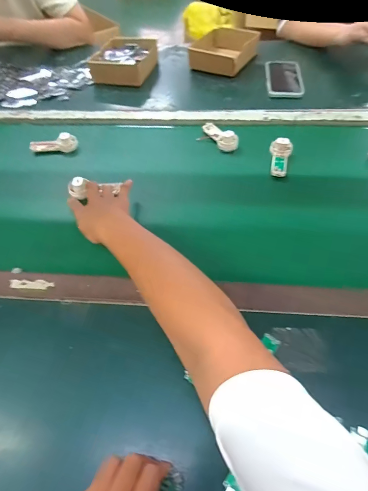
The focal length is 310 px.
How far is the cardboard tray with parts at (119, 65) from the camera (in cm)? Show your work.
Opposite edges: (88, 61), (158, 61)
True size across the view ~ 18.7 cm
Size in pixels = 158 - 88 = 70 px
Depth = focal length * true size / size in pixels = 310 * 18.7 / 70 = 82.8 cm
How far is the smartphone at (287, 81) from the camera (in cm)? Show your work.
Opposite edges: (266, 79), (302, 79)
True size across the view ~ 8.9 cm
Size in pixels = 302 - 266 = 36 px
Depth = focal length * true size / size in pixels = 310 * 8.9 / 36 = 76.6 cm
